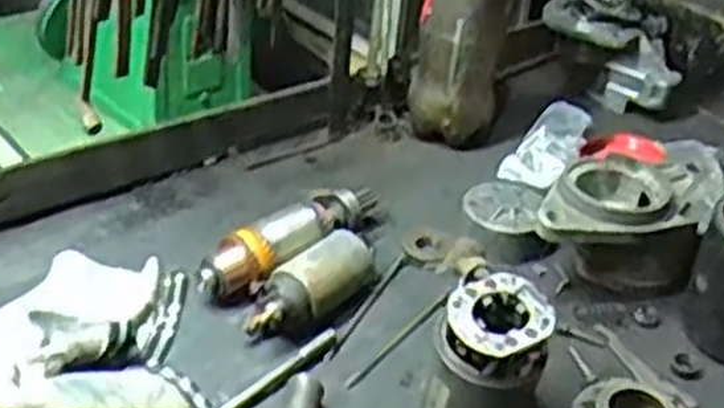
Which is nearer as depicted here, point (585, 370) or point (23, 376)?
point (23, 376)

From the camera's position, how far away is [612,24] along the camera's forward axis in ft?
3.838

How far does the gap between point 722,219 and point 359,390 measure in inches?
12.35

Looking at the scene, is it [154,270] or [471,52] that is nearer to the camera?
[154,270]

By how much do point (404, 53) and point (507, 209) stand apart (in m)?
0.289

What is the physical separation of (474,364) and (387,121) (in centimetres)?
45.8

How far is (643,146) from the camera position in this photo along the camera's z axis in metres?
1.056

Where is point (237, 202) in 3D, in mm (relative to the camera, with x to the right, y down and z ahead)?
(-120, -2, 990)

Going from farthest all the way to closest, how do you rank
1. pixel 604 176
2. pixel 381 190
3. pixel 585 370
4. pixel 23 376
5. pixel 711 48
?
pixel 711 48
pixel 381 190
pixel 604 176
pixel 585 370
pixel 23 376

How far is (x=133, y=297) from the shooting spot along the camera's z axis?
2.721 feet

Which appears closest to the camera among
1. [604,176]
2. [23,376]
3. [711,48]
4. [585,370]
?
[23,376]

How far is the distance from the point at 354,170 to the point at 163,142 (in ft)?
0.629

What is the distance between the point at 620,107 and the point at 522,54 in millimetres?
133

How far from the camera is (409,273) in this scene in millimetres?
871

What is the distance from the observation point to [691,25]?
3.859ft

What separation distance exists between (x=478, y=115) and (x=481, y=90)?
31 mm

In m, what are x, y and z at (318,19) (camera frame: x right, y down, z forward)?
(-0.056, -0.238, 1.317)

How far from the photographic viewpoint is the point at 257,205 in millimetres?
984

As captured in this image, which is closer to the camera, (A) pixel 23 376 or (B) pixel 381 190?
(A) pixel 23 376

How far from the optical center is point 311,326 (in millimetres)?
823

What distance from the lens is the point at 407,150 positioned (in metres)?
1.075

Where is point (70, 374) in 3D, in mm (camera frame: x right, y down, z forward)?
(-192, 112, 683)

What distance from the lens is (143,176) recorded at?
3.267ft
